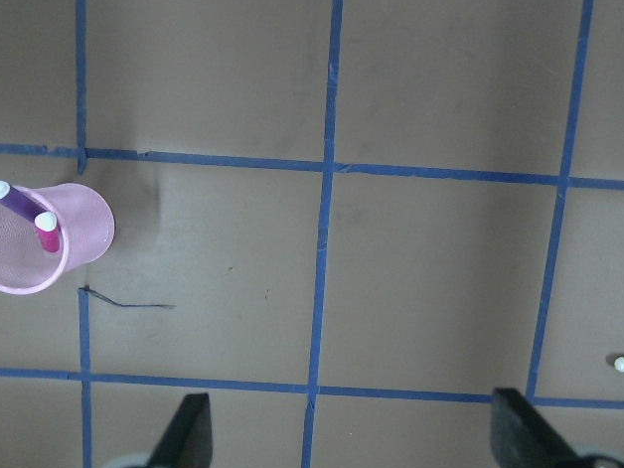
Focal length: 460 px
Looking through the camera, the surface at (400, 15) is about 43.9 centimetres away.
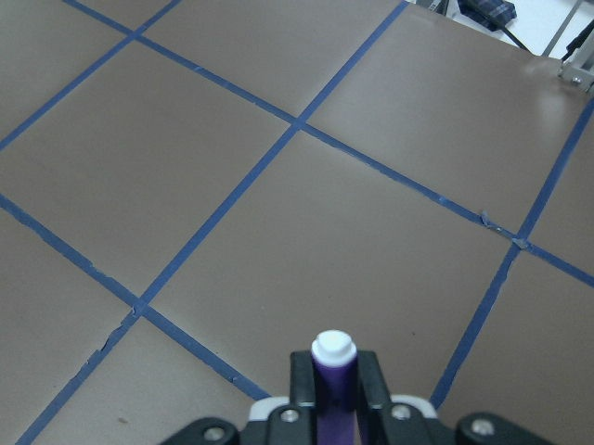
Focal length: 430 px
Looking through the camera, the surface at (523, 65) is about 49.1 centimetres away.
